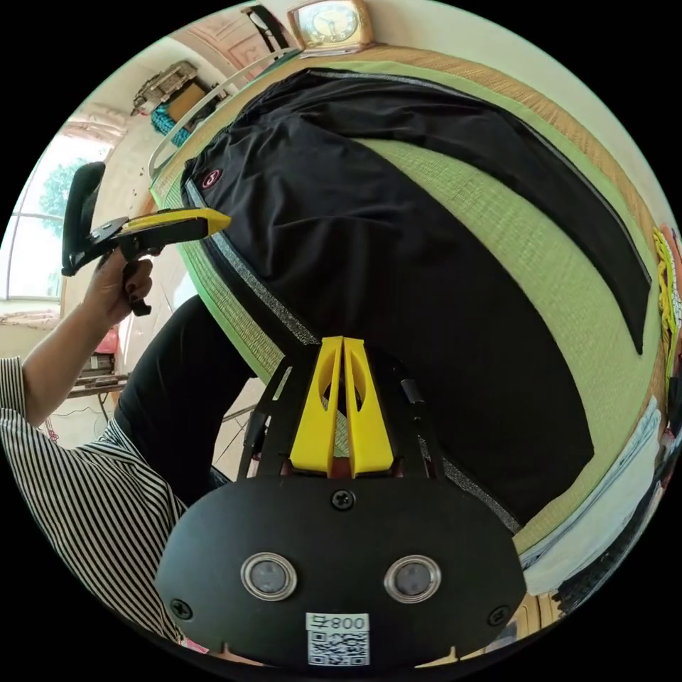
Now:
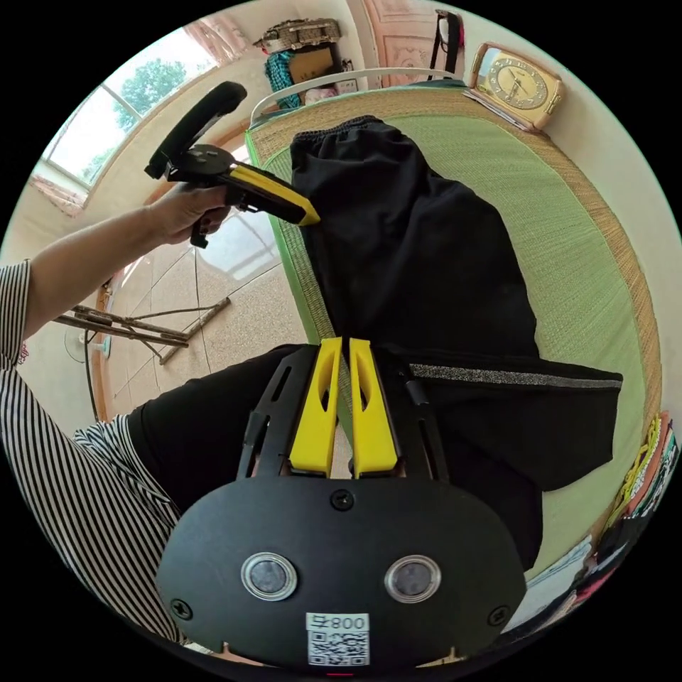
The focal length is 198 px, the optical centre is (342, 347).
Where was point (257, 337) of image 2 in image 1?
hidden
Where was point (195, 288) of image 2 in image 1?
hidden
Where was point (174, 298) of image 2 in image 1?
hidden
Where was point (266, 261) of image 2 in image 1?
hidden
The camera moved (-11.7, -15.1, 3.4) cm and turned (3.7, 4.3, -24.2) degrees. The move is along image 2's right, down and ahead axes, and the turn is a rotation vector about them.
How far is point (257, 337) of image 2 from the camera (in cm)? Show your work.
In image 1: hidden, so can't triangulate
Depth by eye ≈ 70.0 cm
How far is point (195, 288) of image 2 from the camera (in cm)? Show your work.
In image 1: hidden, so can't triangulate
Depth by eye ≈ 80.8 cm
